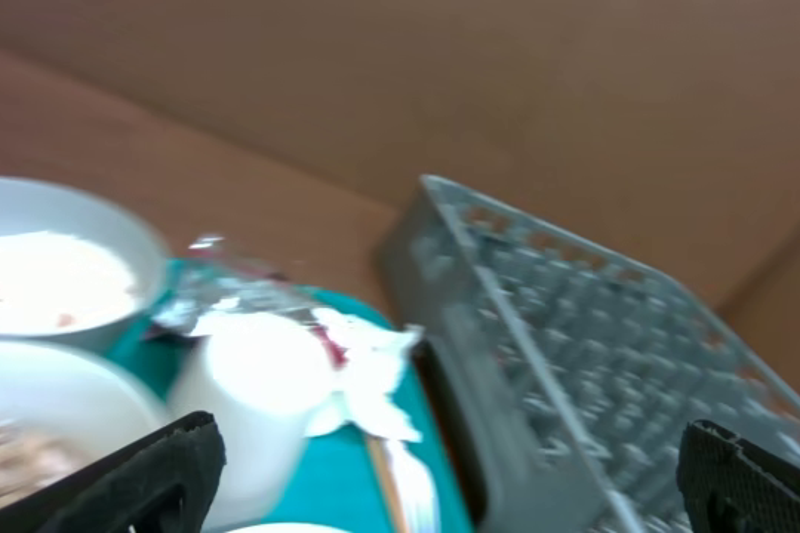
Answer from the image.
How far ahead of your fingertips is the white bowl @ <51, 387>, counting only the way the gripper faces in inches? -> 3.4 in
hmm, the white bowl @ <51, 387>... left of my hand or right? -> Left
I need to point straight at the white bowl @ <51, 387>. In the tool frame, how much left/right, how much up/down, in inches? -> Left by 6.6 in, then down by 2.4 in
